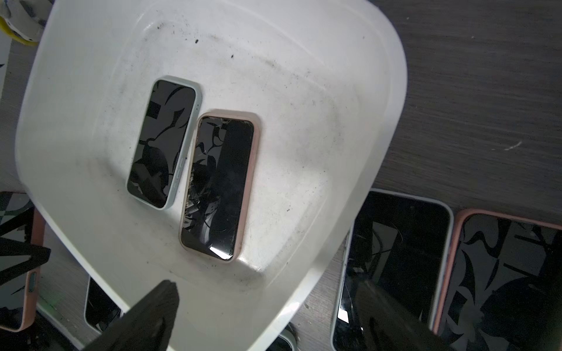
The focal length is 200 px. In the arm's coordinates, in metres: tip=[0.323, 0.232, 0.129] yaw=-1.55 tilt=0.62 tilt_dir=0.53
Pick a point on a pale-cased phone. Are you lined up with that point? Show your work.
Pale-cased phone: pixel (163, 143)
Where the gripper would land if it went straight down: (309, 239)
Gap right in the image ≈ -0.180 m
Gap up in the image ≈ 0.098 m
Image right, in the arm's axes = (cos(yaw), sin(yaw)) = (cos(-1.55), sin(-1.55)) = (0.021, -1.000)
Image up, in the arm's axes = (-sin(yaw), cos(yaw)) = (1.000, 0.021)
Move = gap right * image right + gap up * image up = -0.180 * (0.021, -1.000) + 0.098 * (1.000, 0.021) = (0.094, 0.182) m
New position = tip + move = (0.323, 0.232) + (0.094, 0.182) = (0.417, 0.414) m
Length of the move = sqrt(0.094^2 + 0.182^2) = 0.205 m
Lined up (within 0.02 m)? 0.205 >= 0.02, so no
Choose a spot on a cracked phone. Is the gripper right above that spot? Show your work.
Cracked phone: pixel (217, 185)
Where the gripper would land if it went straight down: (309, 239)
Gap right in the image ≈ -0.103 m
Gap up in the image ≈ 0.048 m
Image right, in the arm's axes = (cos(yaw), sin(yaw)) = (cos(-1.55), sin(-1.55)) = (0.021, -1.000)
Image up, in the arm's axes = (-sin(yaw), cos(yaw)) = (1.000, 0.021)
Move = gap right * image right + gap up * image up = -0.103 * (0.021, -1.000) + 0.048 * (1.000, 0.021) = (0.046, 0.104) m
New position = tip + move = (0.323, 0.232) + (0.046, 0.104) = (0.369, 0.336) m
Length of the move = sqrt(0.046^2 + 0.104^2) = 0.114 m
Lined up (within 0.02 m)? 0.114 >= 0.02, so no
